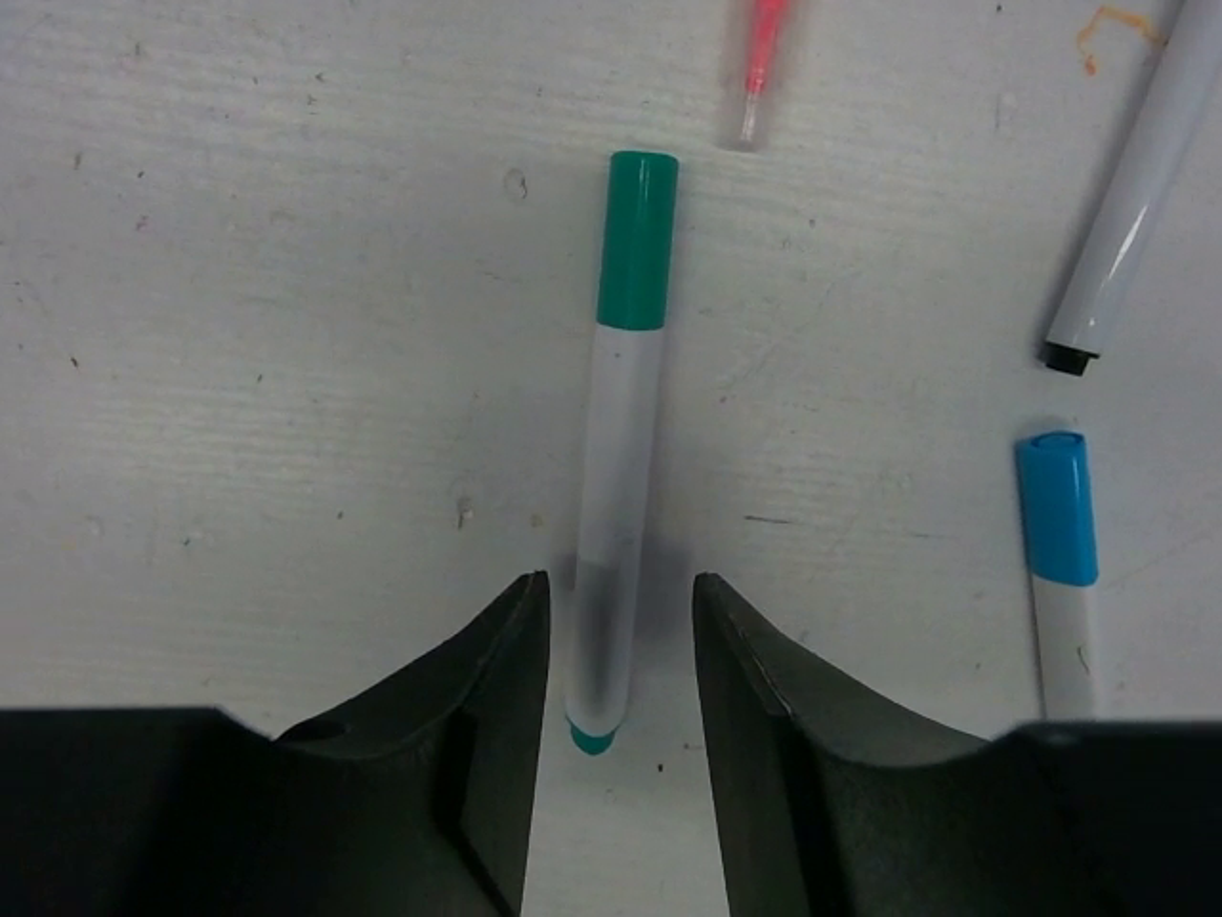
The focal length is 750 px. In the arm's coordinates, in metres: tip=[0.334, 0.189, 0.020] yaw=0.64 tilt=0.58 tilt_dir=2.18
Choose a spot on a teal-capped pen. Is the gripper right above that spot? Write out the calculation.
Teal-capped pen: pixel (615, 488)
Where the gripper would land: (618, 545)
Offset right in the image ≈ 0.000 m
Offset up in the image ≈ 0.013 m
Image right, in the arm's axes = (cos(yaw), sin(yaw)) = (cos(0.64), sin(0.64)) = (0.802, 0.597)
Image up, in the arm's axes = (-sin(yaw), cos(yaw)) = (-0.597, 0.802)
Move = offset right × image right + offset up × image up = 0.000 × (0.802, 0.597) + 0.013 × (-0.597, 0.802) = (-0.008, 0.010) m
Goal = tip + move = (0.334, 0.189) + (-0.008, 0.010) = (0.326, 0.199) m
Distance to move = √((-0.008)² + 0.010²) = 0.013 m
Lined up (within 0.02 m)? 0.013 < 0.02, so yes
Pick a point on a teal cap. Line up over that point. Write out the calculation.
Teal cap: pixel (638, 239)
Where the gripper would land: (618, 545)
Offset right in the image ≈ 0.004 m
Offset up in the image ≈ 0.061 m
Image right, in the arm's axes = (cos(yaw), sin(yaw)) = (cos(0.64), sin(0.64)) = (0.802, 0.597)
Image up, in the arm's axes = (-sin(yaw), cos(yaw)) = (-0.597, 0.802)
Move = offset right × image right + offset up × image up = 0.004 × (0.802, 0.597) + 0.061 × (-0.597, 0.802) = (-0.033, 0.051) m
Goal = tip + move = (0.334, 0.189) + (-0.033, 0.051) = (0.301, 0.240) m
Distance to move = √((-0.033)² + 0.051²) = 0.061 m
Already lined up (within 0.02 m)? 0.061 ≥ 0.02, so no
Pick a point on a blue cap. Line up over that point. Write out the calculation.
Blue cap: pixel (1056, 507)
Where the gripper would land: (618, 545)
Offset right in the image ≈ 0.089 m
Offset up in the image ≈ 0.010 m
Image right, in the arm's axes = (cos(yaw), sin(yaw)) = (cos(0.64), sin(0.64)) = (0.802, 0.597)
Image up, in the arm's axes = (-sin(yaw), cos(yaw)) = (-0.597, 0.802)
Move = offset right × image right + offset up × image up = 0.089 × (0.802, 0.597) + 0.010 × (-0.597, 0.802) = (0.065, 0.061) m
Goal = tip + move = (0.334, 0.189) + (0.065, 0.061) = (0.399, 0.250) m
Distance to move = √(0.065² + 0.061²) = 0.089 m
Already lined up (within 0.02 m)? 0.089 ≥ 0.02, so no
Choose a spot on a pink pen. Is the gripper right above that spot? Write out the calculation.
Pink pen: pixel (764, 48)
Where the gripper would land: (618, 545)
Offset right in the image ≈ 0.026 m
Offset up in the image ≈ 0.093 m
Image right, in the arm's axes = (cos(yaw), sin(yaw)) = (cos(0.64), sin(0.64)) = (0.802, 0.597)
Image up, in the arm's axes = (-sin(yaw), cos(yaw)) = (-0.597, 0.802)
Move = offset right × image right + offset up × image up = 0.026 × (0.802, 0.597) + 0.093 × (-0.597, 0.802) = (-0.035, 0.090) m
Goal = tip + move = (0.334, 0.189) + (-0.035, 0.090) = (0.299, 0.279) m
Distance to move = √((-0.035)² + 0.090²) = 0.097 m
Lined up (within 0.02 m)? 0.097 ≥ 0.02, so no
